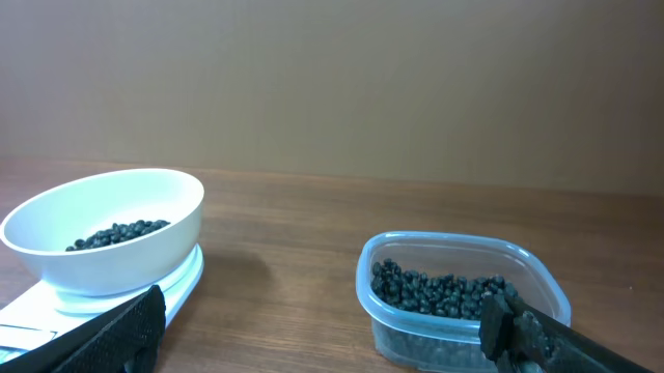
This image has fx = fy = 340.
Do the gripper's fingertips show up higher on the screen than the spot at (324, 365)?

Yep

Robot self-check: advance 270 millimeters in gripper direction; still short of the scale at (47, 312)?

Nope

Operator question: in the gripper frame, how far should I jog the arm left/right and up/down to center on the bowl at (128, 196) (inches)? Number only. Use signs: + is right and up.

[-9.4, -4.1]

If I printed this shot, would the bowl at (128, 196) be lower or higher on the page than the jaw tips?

Higher

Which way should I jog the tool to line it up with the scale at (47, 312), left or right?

left

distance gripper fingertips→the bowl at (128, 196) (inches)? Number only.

15.0

